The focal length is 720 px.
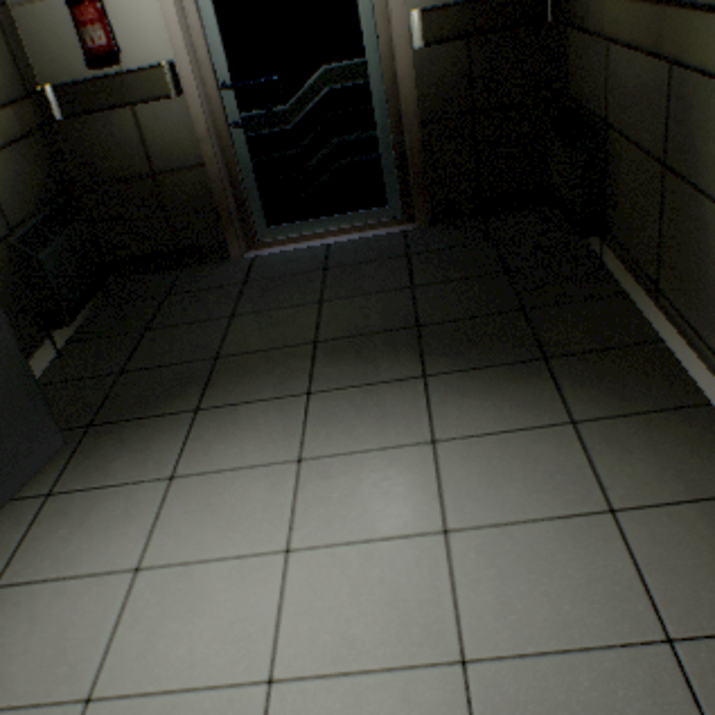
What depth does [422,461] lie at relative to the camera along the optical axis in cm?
252

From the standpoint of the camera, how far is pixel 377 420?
2.82 metres

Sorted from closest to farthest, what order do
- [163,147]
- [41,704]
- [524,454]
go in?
[41,704] → [524,454] → [163,147]

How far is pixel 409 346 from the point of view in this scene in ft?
11.0

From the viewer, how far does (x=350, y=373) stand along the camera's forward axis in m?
3.21

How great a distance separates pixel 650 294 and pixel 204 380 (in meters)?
2.02

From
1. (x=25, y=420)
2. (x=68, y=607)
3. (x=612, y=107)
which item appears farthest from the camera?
(x=612, y=107)

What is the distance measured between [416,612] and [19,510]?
1.65 metres

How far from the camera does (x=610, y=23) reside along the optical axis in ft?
10.6

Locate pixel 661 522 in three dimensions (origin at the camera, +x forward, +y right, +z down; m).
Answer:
(2.05, 0.88, 0.49)

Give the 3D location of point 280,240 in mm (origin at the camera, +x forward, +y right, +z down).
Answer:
(5020, -520, -745)

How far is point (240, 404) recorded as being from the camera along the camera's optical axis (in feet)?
10.3

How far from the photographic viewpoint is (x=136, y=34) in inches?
173

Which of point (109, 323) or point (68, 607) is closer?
point (68, 607)

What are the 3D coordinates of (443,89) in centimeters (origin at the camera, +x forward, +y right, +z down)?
(449, 50, -152)

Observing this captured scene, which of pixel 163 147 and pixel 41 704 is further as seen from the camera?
pixel 163 147

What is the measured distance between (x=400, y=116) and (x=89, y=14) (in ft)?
5.96

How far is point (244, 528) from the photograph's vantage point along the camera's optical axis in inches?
92.7

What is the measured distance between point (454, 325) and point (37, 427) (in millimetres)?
1881

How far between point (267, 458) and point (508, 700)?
4.49 feet

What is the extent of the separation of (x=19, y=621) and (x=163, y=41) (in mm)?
3431

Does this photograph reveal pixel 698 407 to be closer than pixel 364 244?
Yes

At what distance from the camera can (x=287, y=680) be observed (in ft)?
5.79
